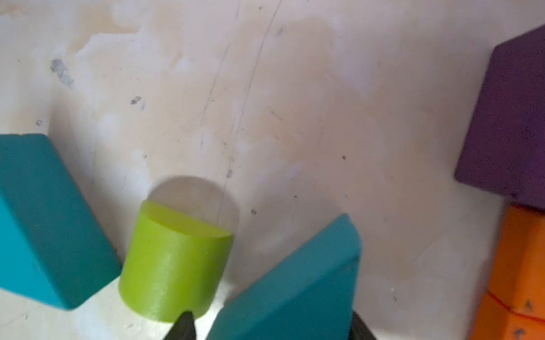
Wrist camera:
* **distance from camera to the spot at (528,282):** 3.7in
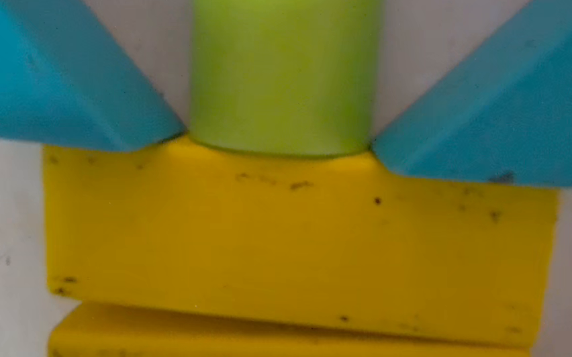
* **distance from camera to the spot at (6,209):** 3.9in
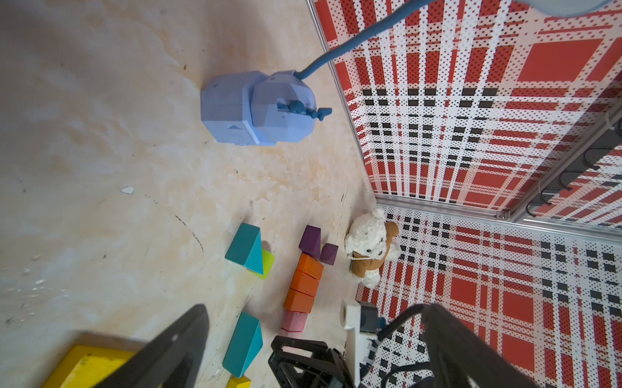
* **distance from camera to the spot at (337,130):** 18.6in
